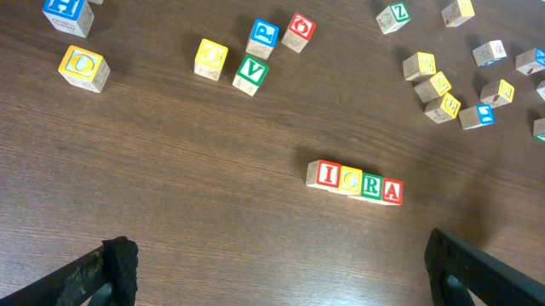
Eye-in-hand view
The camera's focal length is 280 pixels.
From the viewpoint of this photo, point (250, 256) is 0.31 m away.
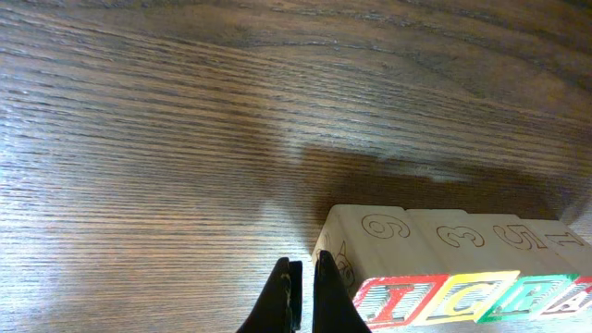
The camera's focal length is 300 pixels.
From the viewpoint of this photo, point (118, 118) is 0.07 m away.
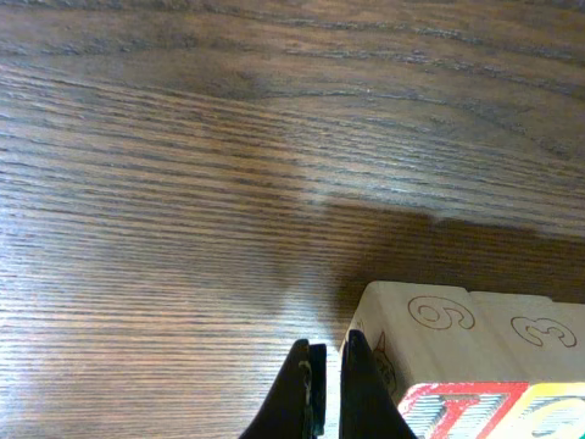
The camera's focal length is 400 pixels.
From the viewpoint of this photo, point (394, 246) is 0.10 m away.
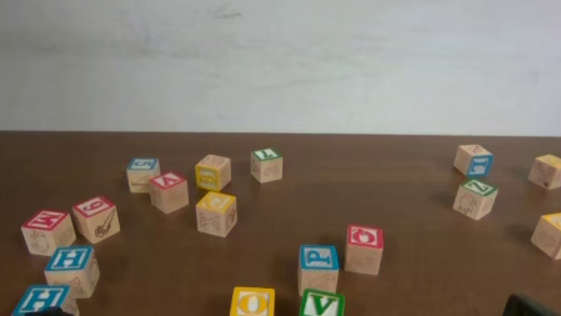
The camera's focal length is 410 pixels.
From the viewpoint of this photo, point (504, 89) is 0.62 m away.
